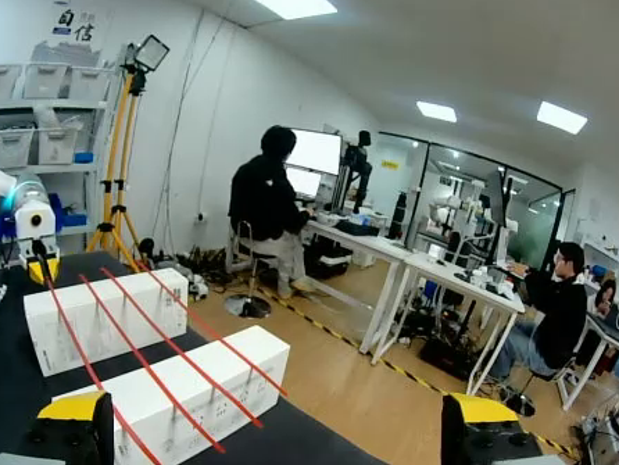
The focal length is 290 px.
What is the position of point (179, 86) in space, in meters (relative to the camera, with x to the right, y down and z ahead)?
(-1.158, -1.416, 2.320)

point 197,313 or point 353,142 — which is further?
point 353,142

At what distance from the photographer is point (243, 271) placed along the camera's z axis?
2.858 m

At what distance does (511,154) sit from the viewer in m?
4.425

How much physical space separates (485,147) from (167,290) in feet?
19.888

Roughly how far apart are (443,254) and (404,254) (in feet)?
4.726

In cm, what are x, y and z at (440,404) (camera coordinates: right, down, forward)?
(85.9, 103.1, 147.1)

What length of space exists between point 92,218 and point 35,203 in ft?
5.680

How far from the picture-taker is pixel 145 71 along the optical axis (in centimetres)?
152.9

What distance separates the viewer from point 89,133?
1648 mm

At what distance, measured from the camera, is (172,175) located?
2.556 metres

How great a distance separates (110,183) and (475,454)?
2.040 m

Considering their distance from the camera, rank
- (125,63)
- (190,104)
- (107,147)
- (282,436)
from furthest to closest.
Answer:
(190,104) > (107,147) > (125,63) > (282,436)

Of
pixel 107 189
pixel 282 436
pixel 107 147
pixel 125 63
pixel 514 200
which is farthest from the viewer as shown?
pixel 514 200

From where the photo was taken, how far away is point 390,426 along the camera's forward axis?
124.5 centimetres

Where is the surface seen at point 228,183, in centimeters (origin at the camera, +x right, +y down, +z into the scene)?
(-90.0, -56.2, 318.9)

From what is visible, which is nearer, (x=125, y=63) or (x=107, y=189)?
(x=125, y=63)

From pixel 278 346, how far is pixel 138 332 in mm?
243

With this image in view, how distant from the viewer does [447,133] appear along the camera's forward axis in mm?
5109

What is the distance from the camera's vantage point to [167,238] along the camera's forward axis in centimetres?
268.3

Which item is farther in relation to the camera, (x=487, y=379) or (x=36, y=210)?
(x=487, y=379)

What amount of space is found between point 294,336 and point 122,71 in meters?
2.261

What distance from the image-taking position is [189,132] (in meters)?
2.573
